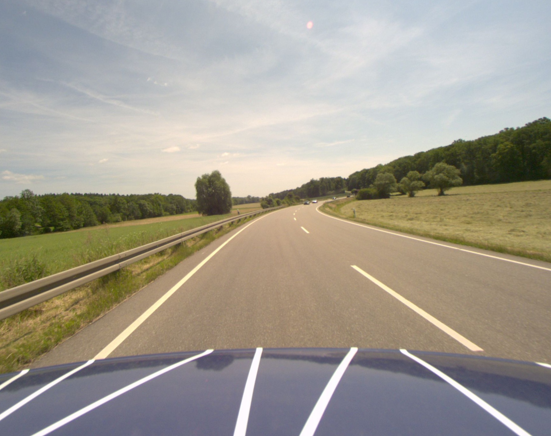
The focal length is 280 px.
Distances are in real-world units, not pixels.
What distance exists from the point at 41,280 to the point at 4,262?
16.2 metres

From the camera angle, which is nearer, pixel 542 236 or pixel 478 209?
pixel 542 236

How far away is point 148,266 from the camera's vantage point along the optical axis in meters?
9.61

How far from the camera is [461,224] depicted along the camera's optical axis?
931 inches

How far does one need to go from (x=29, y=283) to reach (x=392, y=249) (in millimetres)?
10180

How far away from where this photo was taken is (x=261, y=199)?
78825 millimetres

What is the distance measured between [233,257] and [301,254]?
224cm

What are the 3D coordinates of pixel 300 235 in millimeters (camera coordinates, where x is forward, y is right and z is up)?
(14567, 1232, -912)

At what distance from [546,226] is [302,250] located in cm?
1744

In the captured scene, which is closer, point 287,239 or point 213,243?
point 213,243

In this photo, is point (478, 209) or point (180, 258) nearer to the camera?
point (180, 258)

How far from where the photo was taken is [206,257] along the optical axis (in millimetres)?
9096

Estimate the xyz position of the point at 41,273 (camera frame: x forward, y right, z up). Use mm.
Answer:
(5947, -5200, -1236)

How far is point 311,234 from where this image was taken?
15.1m

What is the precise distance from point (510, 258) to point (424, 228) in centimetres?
1531

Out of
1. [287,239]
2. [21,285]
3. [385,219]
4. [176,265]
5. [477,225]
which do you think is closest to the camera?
[21,285]

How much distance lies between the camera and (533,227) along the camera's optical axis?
18463 mm

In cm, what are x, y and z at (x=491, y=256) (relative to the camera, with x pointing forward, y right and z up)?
(844, 613, -110)

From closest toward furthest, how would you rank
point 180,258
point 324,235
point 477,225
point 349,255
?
1. point 180,258
2. point 349,255
3. point 324,235
4. point 477,225

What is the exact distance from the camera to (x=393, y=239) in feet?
41.5

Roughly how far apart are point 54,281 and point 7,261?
15.6 meters

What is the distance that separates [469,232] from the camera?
1917cm

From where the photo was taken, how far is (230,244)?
12.1 metres
